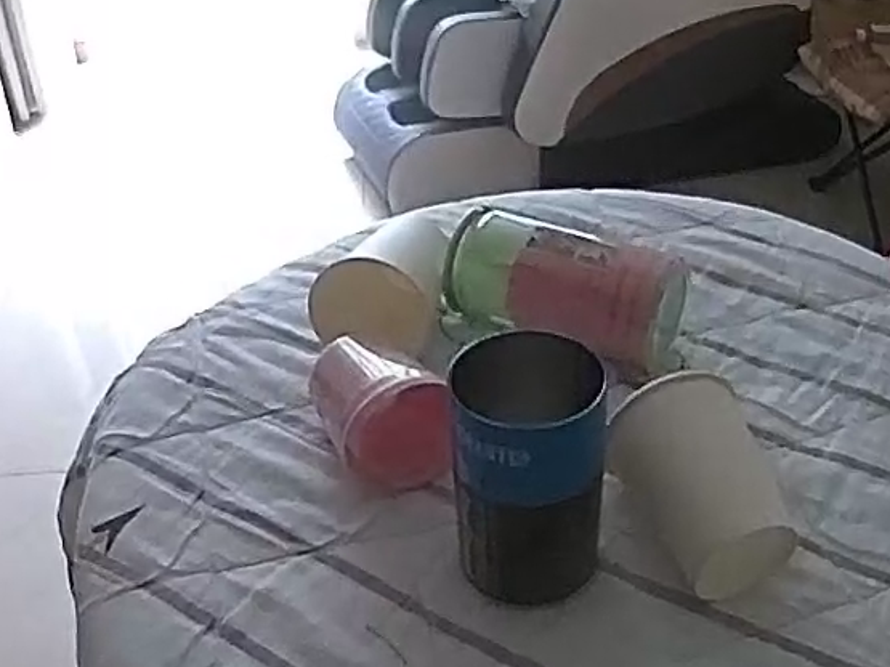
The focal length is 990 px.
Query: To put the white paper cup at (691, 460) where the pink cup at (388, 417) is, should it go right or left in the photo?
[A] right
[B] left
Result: B
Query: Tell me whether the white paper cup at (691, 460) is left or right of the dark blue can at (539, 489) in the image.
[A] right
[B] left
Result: A
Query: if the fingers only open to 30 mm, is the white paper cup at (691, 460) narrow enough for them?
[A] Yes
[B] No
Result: B
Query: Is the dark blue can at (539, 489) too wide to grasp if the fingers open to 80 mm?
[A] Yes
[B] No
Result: B
